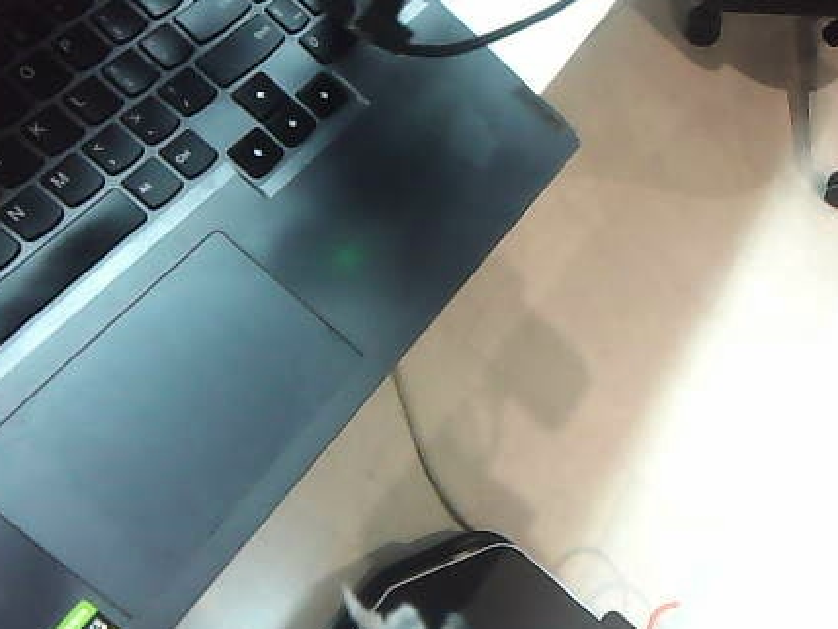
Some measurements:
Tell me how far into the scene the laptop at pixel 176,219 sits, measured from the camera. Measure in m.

I'd estimate 0.336 m.

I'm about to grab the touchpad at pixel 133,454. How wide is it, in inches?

2.9 in or so.

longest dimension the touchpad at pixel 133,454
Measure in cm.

It measures roughly 11.9 cm.

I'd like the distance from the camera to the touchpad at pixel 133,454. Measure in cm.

Roughly 30.6 cm from the viewpoint.

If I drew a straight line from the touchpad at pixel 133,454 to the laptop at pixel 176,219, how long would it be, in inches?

They're about 3.5 in apart.

